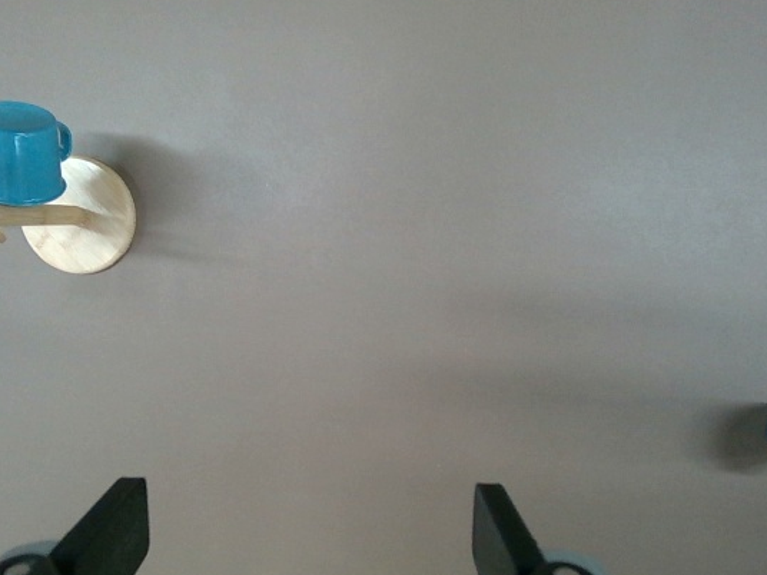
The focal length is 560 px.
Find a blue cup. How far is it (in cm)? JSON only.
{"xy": [22, 145], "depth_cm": 46.3}
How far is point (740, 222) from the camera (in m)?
0.593
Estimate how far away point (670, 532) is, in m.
0.652
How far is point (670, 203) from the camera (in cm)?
59.4
